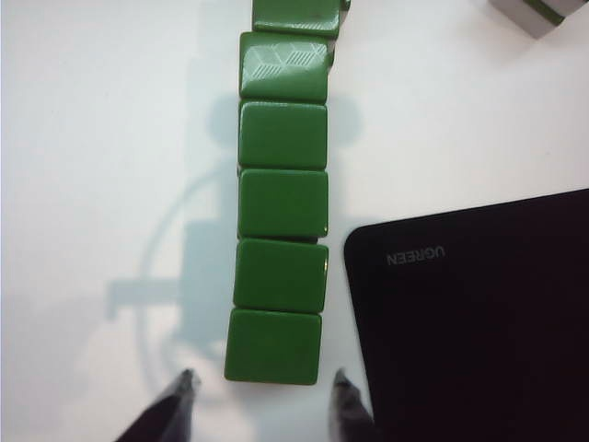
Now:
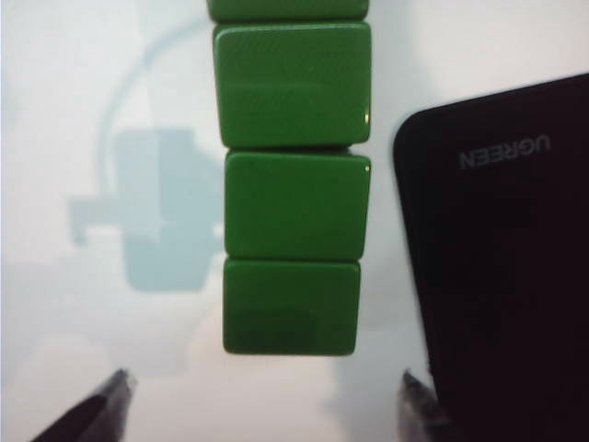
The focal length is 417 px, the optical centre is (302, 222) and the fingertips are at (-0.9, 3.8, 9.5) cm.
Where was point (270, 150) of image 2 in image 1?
[268, 238]
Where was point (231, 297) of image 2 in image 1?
[234, 336]
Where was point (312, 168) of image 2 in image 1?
[293, 250]
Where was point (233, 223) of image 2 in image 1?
[241, 285]
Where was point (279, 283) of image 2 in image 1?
[267, 326]
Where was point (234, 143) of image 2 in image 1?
[246, 231]
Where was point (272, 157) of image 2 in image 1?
[269, 242]
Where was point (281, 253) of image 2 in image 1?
[270, 305]
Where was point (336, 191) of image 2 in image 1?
[307, 265]
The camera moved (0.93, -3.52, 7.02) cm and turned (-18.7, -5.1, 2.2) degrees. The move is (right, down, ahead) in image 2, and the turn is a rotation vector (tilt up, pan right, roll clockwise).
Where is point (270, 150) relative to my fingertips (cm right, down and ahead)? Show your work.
Match in image 1: (268, 238)
Lens distortion: small
Without the rotation = (268, 238) rotated by (18.7, 5.1, -2.2) degrees = (303, 99)
Disparity in y = 99 − 150 = -51 px
Pixels from centre = 99 − 222 = -123 px
Depth = (focal length × move down − pixels from centre × move ahead) ÷ disparity = (417 × (-3.52) − (-123) × 7.02) ÷ (-51) = (-1467.84 − (-863.46)) ÷ (-51) = -604.38 ÷ (-51) = 11.9 cm
Right of the camera = (x − centre x) × depth ÷ focal length = (270 − 302) × 11.9 ÷ 417 = -0.9 cm
Down from the camera = (y − centre y) × depth ÷ focal length = (150 − 222) × 11.9 ÷ 417 = -2.1 cm
Offset = (right, down, depth) − fingertips = (-0.9, -2.1, 11.9) − (-0.9, 3.8, 9.5) = (0.0, -5.9, 2.4) cm
Between the fingers? no
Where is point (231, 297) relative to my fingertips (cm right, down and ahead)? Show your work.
Match in image 1: (234, 336)
Lens distortion: small
Without the rotation = (234, 336) rotated by (18.7, 5.1, -2.2) degrees = (275, 198)
Disparity in y = 198 − 297 = -99 px
Pixels from centre = 198 − 222 = -24 px
Depth = (focal length × move down − pixels from centre × move ahead) ÷ disparity = (417 × (-3.52) − (-24) × 7.02) ÷ (-99) = (-1467.84 − (-168.48)) ÷ (-99) = -1299.36 ÷ (-99) = 13.1 cm
Right of the camera = (x − centre x) × depth ÷ focal length = (231 − 302) × 13.1 ÷ 417 = -2.2 cm
Down from the camera = (y − centre y) × depth ÷ focal length = (297 − 222) × 13.1 ÷ 417 = 2.4 cm
Offset = (right, down, depth) − fingertips = (-2.2, 2.4, 13.1) − (-0.9, 3.8, 9.5) = (-1.3, -1.4, 3.6) cm
Between the fingers? no
